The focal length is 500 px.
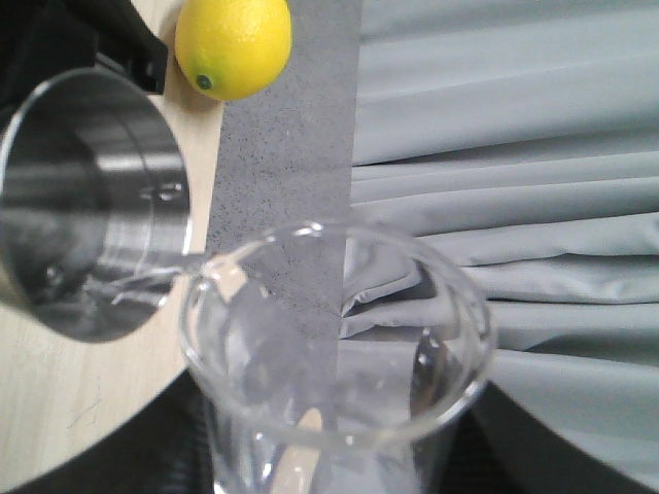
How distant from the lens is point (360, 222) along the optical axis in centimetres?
61.3

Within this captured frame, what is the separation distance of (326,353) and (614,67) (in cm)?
62.1

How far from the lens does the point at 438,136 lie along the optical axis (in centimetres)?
64.8

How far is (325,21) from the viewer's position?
60.1cm

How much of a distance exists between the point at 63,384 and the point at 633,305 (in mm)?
507

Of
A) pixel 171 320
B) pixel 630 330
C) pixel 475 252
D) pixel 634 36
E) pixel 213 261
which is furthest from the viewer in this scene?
pixel 634 36

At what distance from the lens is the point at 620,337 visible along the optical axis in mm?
510

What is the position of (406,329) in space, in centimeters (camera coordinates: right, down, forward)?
(1.6, 2.1, 11.1)

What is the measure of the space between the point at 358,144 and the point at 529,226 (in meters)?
0.248

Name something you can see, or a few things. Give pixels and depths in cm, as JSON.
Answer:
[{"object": "lemon", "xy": [232, 44], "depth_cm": 26.6}]

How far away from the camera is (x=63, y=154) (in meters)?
0.132

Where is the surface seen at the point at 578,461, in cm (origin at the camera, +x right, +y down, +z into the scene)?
(3.3, 3.1, 6.9)

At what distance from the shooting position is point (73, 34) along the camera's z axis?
0.457ft

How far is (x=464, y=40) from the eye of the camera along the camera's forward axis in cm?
70.2

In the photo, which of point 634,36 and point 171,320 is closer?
point 171,320

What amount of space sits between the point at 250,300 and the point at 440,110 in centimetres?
60.7

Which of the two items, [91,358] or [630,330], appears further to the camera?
[630,330]

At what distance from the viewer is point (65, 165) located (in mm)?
133
